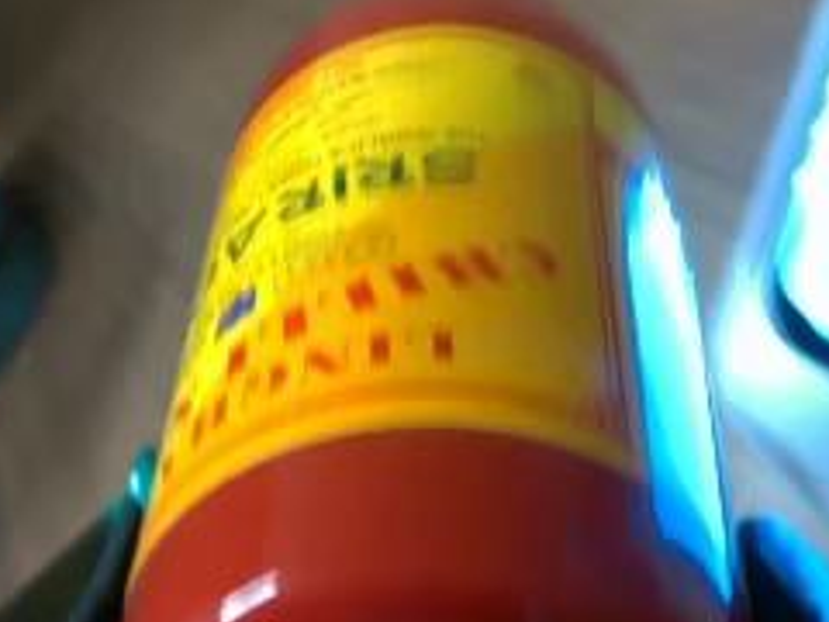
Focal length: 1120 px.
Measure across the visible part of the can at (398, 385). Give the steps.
Physical span ≈ 4.3 cm
Edges: (177, 385), (706, 385)
Apparent span = 706 - 177 = 529 px
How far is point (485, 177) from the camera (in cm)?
9.2
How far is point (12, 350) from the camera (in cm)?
61.1
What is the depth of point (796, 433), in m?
0.199
